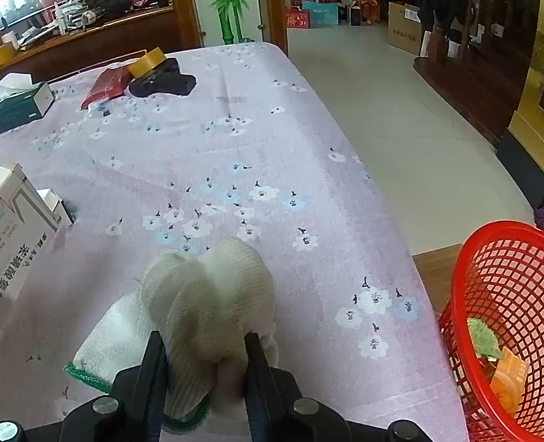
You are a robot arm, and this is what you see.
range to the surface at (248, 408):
3.5 in
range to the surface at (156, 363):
3.5 in
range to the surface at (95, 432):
2.2 in
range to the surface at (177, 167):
14.4 in
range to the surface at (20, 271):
5.3 in
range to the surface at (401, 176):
61.8 in
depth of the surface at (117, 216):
12.3 in
